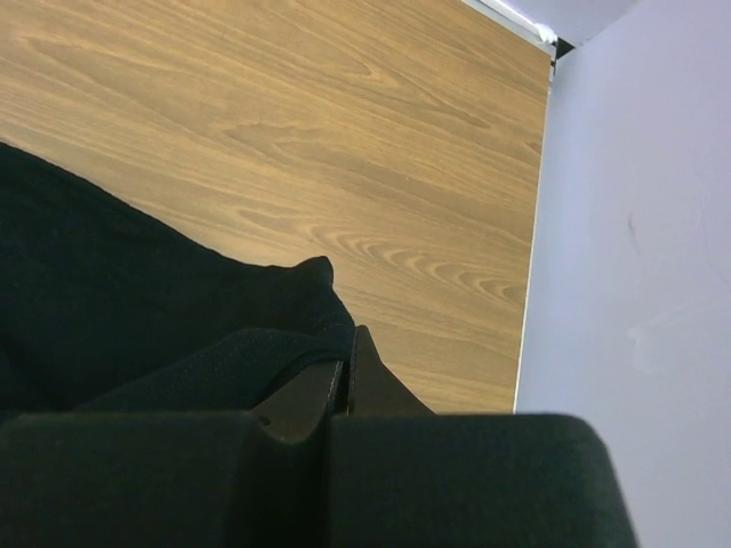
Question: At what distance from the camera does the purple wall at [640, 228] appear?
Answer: 411 mm

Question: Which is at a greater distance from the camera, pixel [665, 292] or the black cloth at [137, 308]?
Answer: pixel [665, 292]

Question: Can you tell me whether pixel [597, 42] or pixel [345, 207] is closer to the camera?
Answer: pixel [345, 207]

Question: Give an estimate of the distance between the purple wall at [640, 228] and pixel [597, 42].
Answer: 258 mm

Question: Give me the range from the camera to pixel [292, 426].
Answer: 73 mm

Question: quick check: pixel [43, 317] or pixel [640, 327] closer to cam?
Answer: pixel [43, 317]

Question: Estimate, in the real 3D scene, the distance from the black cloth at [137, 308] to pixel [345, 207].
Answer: 176 mm

